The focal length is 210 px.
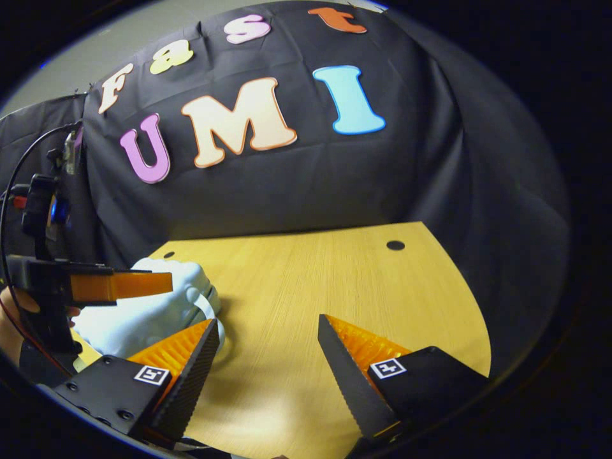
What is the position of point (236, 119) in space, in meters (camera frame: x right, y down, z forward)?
(-0.209, -0.421, 0.560)

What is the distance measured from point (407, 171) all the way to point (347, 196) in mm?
245

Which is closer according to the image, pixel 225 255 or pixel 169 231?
pixel 225 255

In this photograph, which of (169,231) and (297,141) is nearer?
(297,141)

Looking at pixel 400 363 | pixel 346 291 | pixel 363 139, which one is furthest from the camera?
pixel 363 139

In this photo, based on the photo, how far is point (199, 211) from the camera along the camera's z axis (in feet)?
2.326

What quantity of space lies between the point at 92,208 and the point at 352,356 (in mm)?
1288

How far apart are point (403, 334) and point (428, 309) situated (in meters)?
0.090

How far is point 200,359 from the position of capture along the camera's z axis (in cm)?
8.0

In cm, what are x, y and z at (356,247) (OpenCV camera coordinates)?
(15.7, 5.9, 61.3)

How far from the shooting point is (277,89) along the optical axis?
1.708 feet

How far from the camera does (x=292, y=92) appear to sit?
20.71 inches

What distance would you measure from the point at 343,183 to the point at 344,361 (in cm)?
62.4

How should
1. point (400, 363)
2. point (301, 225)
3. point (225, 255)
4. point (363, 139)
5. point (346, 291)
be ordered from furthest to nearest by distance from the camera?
point (301, 225), point (225, 255), point (363, 139), point (346, 291), point (400, 363)

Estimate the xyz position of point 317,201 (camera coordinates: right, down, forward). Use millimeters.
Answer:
(40, -106, 686)

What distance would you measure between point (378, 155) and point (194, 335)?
681mm

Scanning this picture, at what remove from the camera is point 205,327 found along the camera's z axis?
115 mm

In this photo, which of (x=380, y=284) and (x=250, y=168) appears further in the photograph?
(x=250, y=168)

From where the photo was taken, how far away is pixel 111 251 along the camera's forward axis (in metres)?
0.735

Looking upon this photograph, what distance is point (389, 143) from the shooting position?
22.62 inches

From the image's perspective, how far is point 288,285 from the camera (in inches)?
19.14

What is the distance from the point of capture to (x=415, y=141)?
0.566 meters

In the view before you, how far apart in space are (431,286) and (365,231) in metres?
0.333
